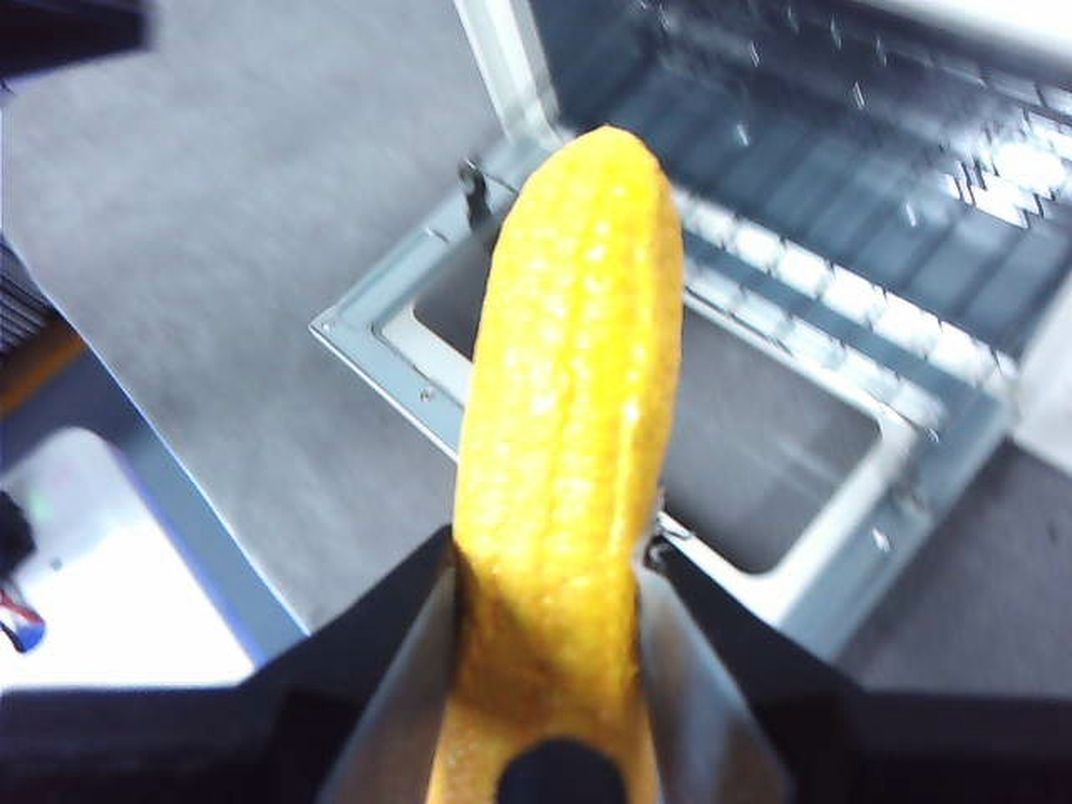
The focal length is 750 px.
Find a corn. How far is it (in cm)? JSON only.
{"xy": [578, 342], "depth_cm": 11.2}
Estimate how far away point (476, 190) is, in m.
0.393
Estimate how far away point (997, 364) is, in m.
0.288
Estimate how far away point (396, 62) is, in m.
0.546
